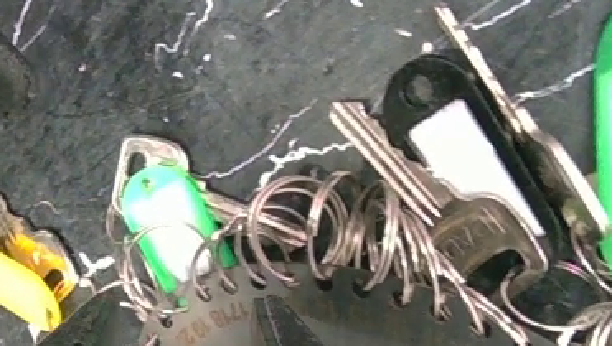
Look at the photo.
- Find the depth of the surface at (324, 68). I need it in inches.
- 6.2 in.
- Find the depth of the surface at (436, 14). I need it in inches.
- 5.6 in.
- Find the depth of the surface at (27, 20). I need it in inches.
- 7.4 in.
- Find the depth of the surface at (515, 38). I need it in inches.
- 5.5 in.
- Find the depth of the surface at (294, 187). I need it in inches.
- 6.3 in.
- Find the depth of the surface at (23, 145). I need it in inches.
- 7.7 in.
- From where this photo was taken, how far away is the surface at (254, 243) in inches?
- 6.3 in.
